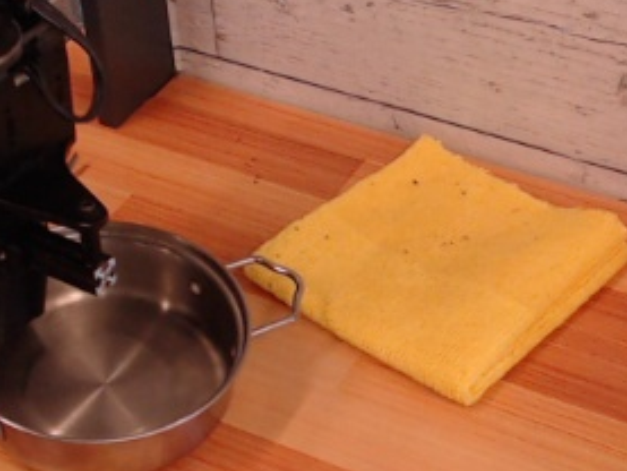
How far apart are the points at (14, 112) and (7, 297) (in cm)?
6.2
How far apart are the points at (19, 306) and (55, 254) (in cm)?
4.3
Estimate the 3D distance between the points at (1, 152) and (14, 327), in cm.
7.1
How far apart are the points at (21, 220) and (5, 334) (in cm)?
4.4
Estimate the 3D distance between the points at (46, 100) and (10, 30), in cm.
2.8
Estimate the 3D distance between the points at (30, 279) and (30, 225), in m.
0.032
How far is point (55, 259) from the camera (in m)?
0.438
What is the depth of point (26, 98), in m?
0.429
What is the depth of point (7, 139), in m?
0.429
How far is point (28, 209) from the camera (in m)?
0.425
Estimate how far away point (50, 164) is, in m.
0.444
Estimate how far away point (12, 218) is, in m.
0.439
